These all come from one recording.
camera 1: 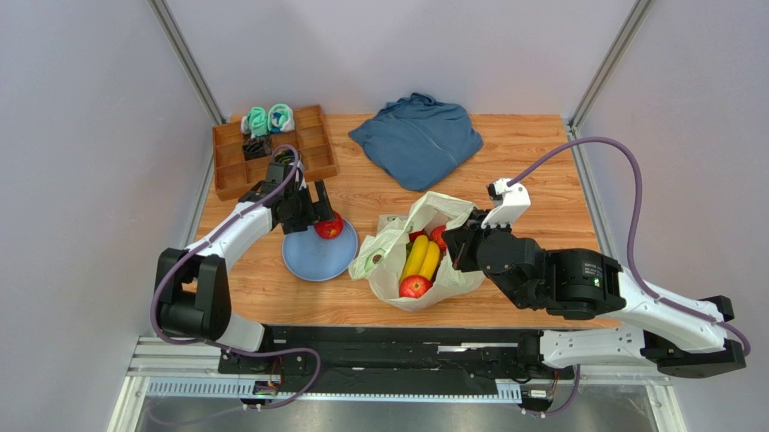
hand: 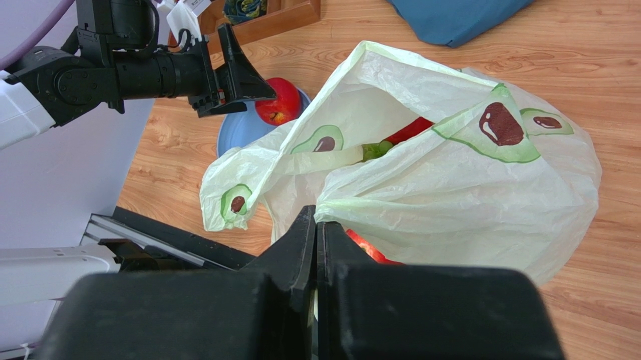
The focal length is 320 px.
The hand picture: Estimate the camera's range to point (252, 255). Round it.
About 54 centimeters.
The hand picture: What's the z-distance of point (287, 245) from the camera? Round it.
About 10 centimeters.
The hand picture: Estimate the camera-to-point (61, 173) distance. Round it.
About 65 centimeters.
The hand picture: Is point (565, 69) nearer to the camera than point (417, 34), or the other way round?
Point (565, 69).
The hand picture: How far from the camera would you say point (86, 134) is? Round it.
About 67 centimeters.
